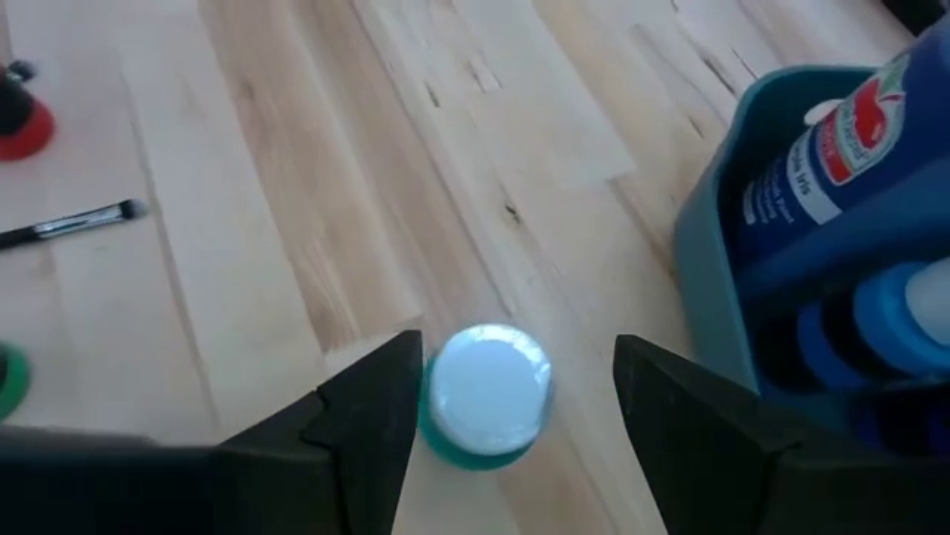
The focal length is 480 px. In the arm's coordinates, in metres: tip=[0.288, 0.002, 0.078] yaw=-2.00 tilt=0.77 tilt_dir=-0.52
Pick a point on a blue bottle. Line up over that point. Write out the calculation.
Blue bottle: at (842, 207)
Spot straight below the gripper: (480, 406)
Offset right in the image ≈ 0.107 m
Offset up in the image ≈ 0.052 m
Image right, in the arm's axes = (cos(yaw), sin(yaw)) = (cos(-2.00), sin(-2.00)) = (-0.416, -0.909)
Image up, in the arm's axes = (-sin(yaw), cos(yaw)) = (0.909, -0.416)
Move = offset right · image right + offset up · image up = 0.107 · (-0.416, -0.909) + 0.052 · (0.909, -0.416) = (0.003, -0.119) m
Goal = tip + move = (0.288, 0.002) + (0.003, -0.119) = (0.291, -0.117) m
Length of the move = √(0.003² + (-0.119)²) = 0.119 m
Already lined up (within 0.02 m)? 0.119 ≥ 0.02, so no
